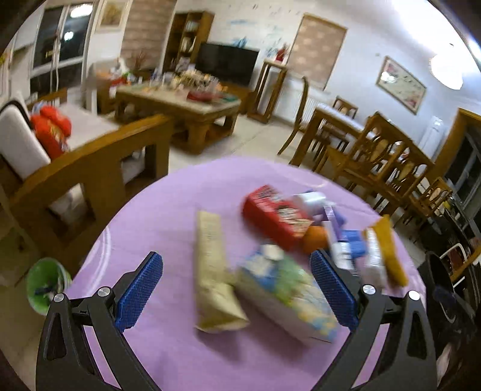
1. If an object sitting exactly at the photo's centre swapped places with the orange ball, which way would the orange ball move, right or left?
Left
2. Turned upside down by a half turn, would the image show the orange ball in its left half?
Yes
